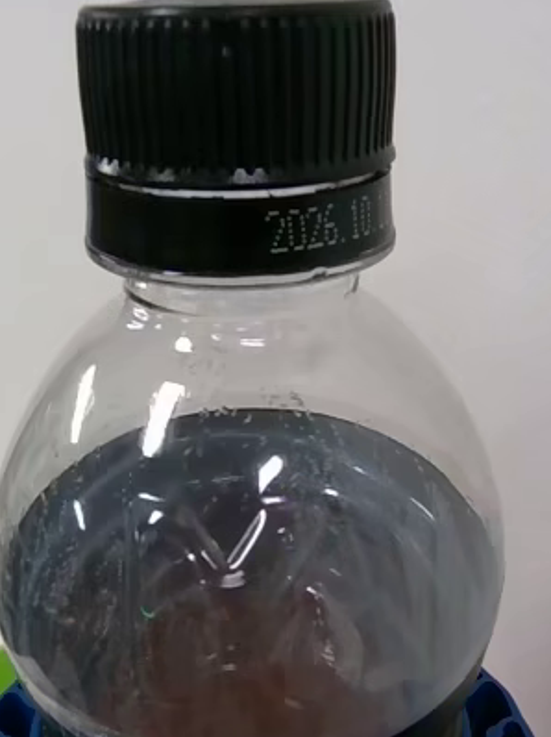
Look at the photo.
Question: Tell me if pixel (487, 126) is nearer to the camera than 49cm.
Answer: yep

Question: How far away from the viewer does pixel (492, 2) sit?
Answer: The camera is 20.3cm from pixel (492, 2).

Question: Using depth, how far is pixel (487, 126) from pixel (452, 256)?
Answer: 3.9cm

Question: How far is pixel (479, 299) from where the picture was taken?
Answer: I'd estimate 23.2cm.

